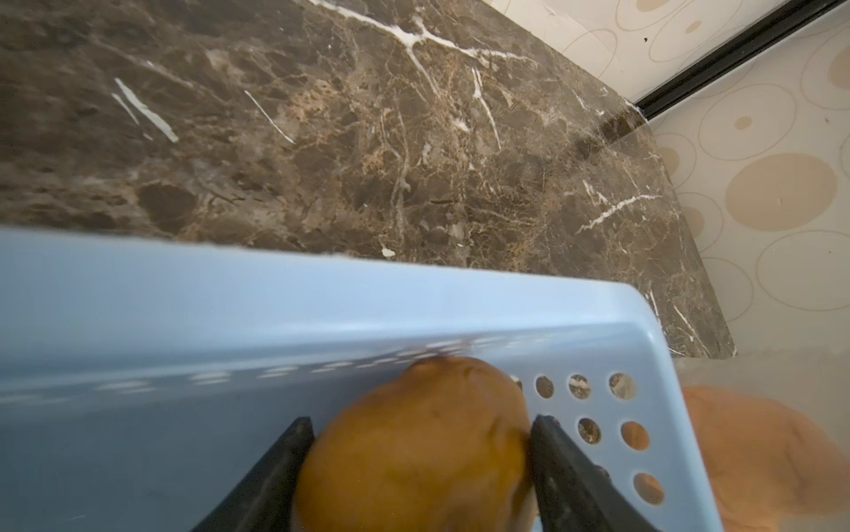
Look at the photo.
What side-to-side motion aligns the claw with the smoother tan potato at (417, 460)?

0.1 cm left

